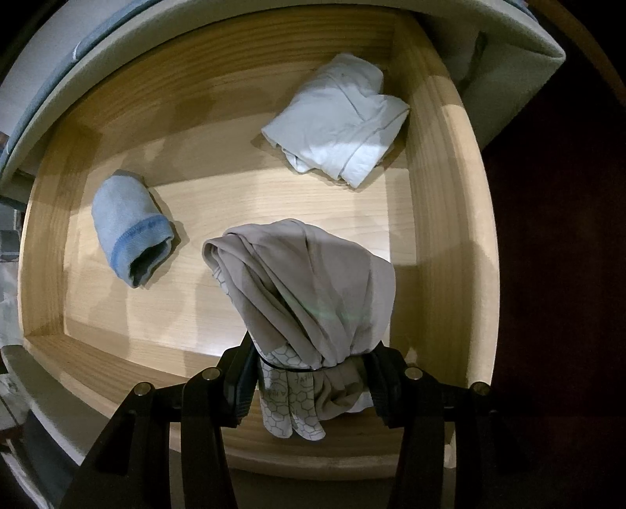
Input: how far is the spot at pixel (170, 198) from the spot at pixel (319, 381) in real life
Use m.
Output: 0.179 m
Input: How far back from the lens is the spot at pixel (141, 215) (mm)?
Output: 135 mm
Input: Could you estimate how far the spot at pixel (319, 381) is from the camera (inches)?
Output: 3.4 in
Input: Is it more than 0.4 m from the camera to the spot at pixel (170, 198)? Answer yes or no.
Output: no
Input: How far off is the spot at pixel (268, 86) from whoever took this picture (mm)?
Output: 174 mm
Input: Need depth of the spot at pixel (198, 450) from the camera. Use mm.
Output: 41 mm
